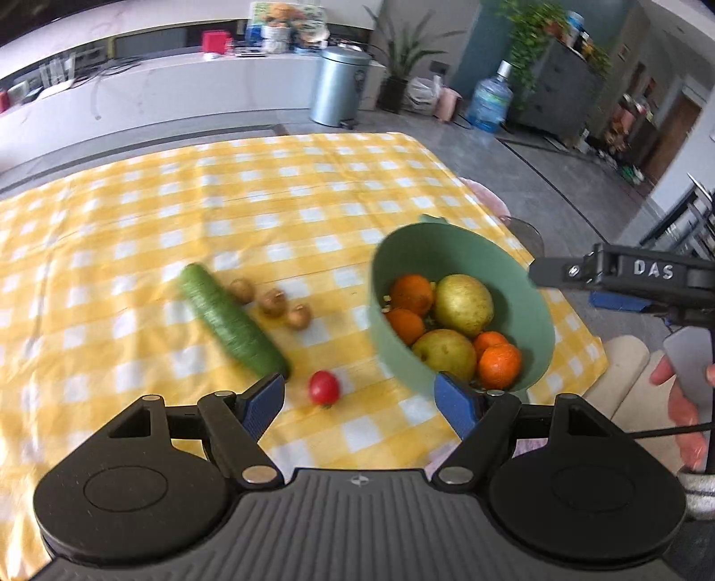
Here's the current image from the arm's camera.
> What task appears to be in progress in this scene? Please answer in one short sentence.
Produce items appear to be being sorted or gathered between the table and a bowl.
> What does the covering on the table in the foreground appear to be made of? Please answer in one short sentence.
The covering appears to be made of fabric.
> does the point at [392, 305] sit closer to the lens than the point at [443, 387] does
no
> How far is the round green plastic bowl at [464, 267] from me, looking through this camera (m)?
0.374
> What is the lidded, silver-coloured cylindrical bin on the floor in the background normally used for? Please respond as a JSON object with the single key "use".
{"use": "holding rubbish"}
